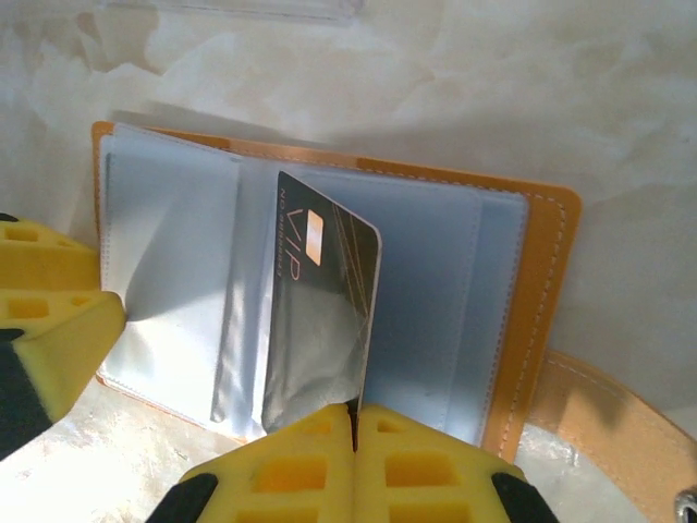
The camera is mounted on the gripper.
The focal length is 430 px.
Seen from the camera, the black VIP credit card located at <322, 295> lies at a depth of 107 millimetres.
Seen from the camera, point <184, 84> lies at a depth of 143 millimetres.
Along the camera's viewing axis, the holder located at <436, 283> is 114 millimetres out.
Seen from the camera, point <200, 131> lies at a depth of 144 millimetres.
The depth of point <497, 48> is 106 millimetres.
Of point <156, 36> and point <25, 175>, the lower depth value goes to point <156, 36>.
